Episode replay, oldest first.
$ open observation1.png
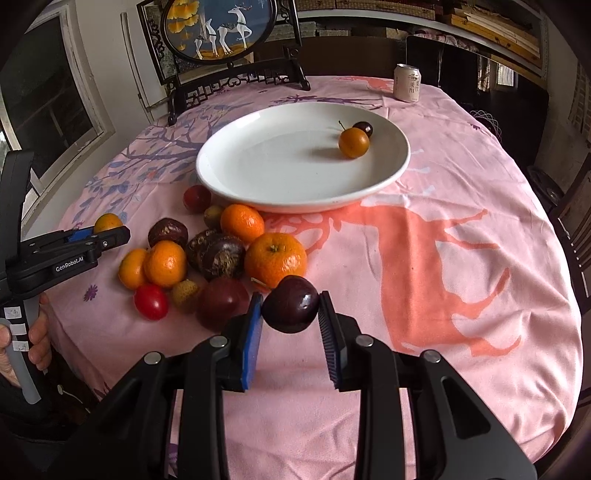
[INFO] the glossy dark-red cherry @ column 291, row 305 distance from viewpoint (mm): 107
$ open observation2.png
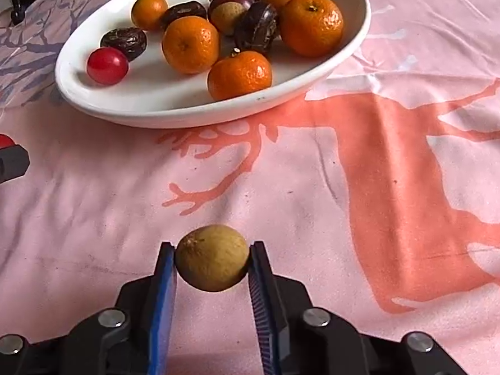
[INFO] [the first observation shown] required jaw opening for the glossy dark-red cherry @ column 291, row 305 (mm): 30
